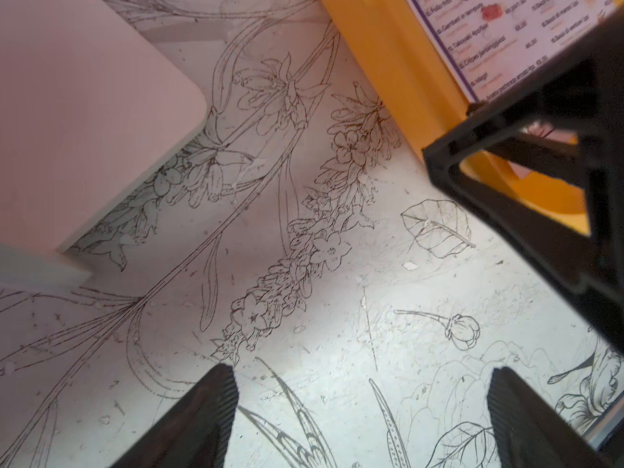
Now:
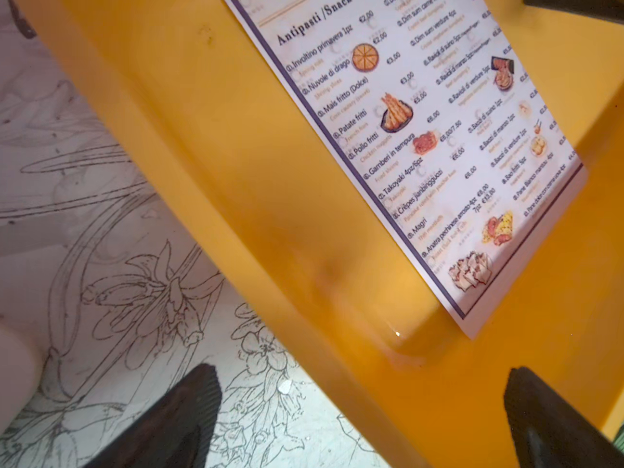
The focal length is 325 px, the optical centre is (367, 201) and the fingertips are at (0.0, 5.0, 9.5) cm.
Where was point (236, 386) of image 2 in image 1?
[328, 167]
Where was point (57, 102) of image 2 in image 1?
out of view
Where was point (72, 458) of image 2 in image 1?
[220, 182]
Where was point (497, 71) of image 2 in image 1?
out of view
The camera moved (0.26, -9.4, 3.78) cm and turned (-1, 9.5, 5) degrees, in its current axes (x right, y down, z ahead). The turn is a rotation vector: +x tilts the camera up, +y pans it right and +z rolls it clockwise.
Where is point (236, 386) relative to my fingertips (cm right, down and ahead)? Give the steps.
Match in image 1: (328, 167)
Lens distortion: small
Corrected for the turn = (328, 167) rotated by (1, -9.5, -5) degrees = (268, 166)
Disparity in y = 166 - 386 = -220 px
Pixels from centre = 166 - 201 = -35 px
Depth = (focal length * move down - pixels from centre * move ahead) / disparity = (325 * (-9.4) - (-35) * 3.78) / (-220) = (-3055 - (-132.3)) / (-220) = -2922.7 / (-220) = 13.3 cm
Right of the camera: about -5.4 cm
Down from the camera: about 7.1 cm
Offset = (right, down, depth) - fingertips = (-5.4, 7.1, 13.3) - (0.0, 5.0, 9.5) = (-5.4, 2.1, 3.8) cm
Between the fingers? no
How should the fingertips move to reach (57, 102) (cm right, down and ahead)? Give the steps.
Match in image 1: out of view, so can't triangulate
Estimated depth: about 13.0 cm
Right of the camera: about -12.4 cm
Down from the camera: about -3.7 cm
Offset = (right, down, depth) - fingertips = (-12.4, -3.7, 13.0) - (0.0, 5.0, 9.5) = (-12.4, -8.7, 3.5) cm
Between the fingers? no
